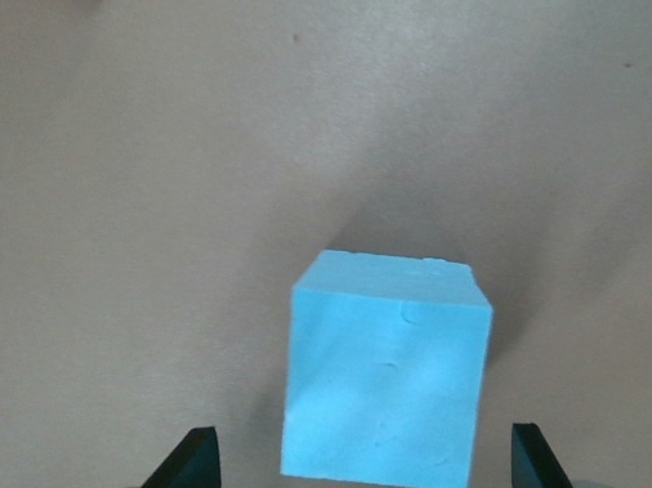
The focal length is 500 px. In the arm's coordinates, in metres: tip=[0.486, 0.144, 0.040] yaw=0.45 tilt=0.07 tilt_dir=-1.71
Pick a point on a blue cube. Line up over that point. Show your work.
Blue cube: at (385, 374)
Going straight down, the gripper lands at: (365, 434)
Error right in the image ≈ 0.007 m
Error up in the image ≈ 0.024 m
Image right, in the arm's axes = (cos(yaw), sin(yaw)) = (cos(0.45), sin(0.45)) = (0.900, 0.435)
Image up, in the arm's axes = (-sin(yaw), cos(yaw)) = (-0.435, 0.900)
Move = error right × image right + error up × image up = 0.007 × (0.900, 0.435) + 0.024 × (-0.435, 0.900) = (-0.004, 0.025) m
New position = tip + move = (0.486, 0.144) + (-0.004, 0.025) = (0.482, 0.169) m
Length of the move = √((-0.004)² + 0.025²) = 0.025 m
Lined up to begin with (within 0.02 m)? 0.025 ≥ 0.02, so no
